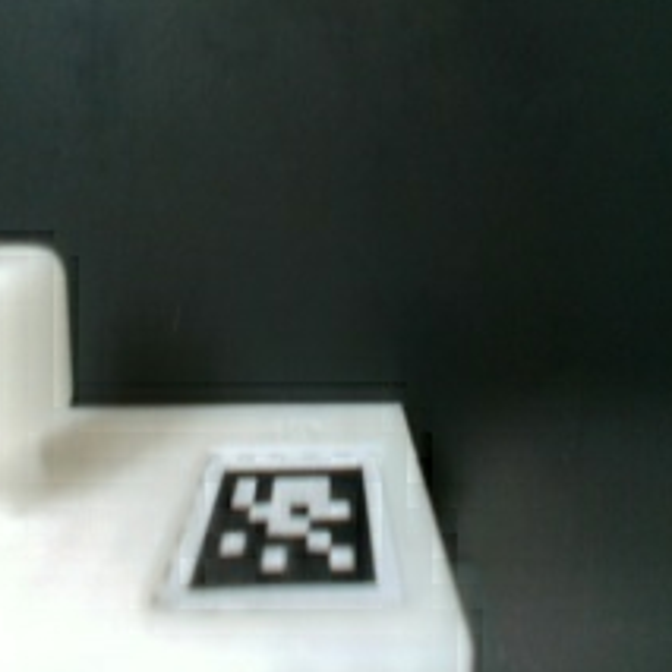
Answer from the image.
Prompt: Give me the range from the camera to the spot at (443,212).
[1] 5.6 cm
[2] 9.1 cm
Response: [2] 9.1 cm

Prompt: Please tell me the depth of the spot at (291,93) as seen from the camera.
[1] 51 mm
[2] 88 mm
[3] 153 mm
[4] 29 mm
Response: [2] 88 mm

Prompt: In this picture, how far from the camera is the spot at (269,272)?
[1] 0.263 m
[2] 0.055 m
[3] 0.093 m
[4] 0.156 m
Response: [3] 0.093 m

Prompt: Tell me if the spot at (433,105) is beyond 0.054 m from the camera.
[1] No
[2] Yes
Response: [2] Yes

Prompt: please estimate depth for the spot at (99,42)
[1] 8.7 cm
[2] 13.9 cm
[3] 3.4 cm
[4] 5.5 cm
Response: [1] 8.7 cm

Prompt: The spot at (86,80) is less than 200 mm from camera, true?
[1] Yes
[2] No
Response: [1] Yes

